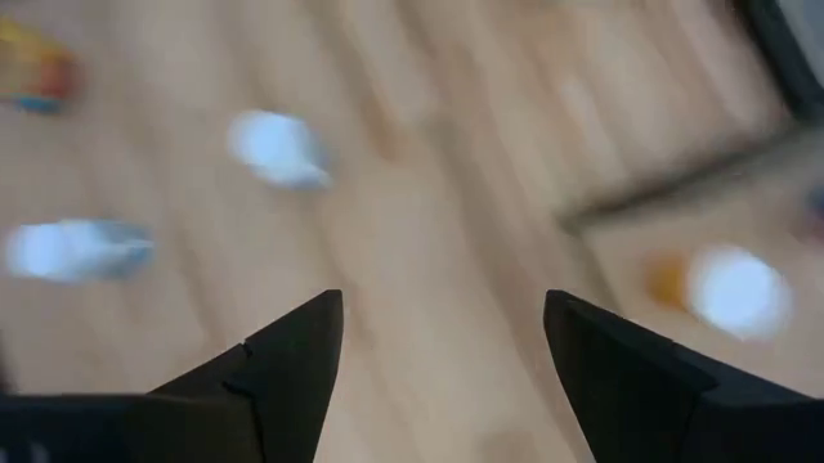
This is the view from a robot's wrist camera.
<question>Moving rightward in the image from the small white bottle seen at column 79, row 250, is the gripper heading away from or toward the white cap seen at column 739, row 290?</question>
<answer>Toward</answer>
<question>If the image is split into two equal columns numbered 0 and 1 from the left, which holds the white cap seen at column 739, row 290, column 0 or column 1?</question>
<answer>Column 1</answer>
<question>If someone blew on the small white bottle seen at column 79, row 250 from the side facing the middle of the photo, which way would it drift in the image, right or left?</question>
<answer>Left</answer>
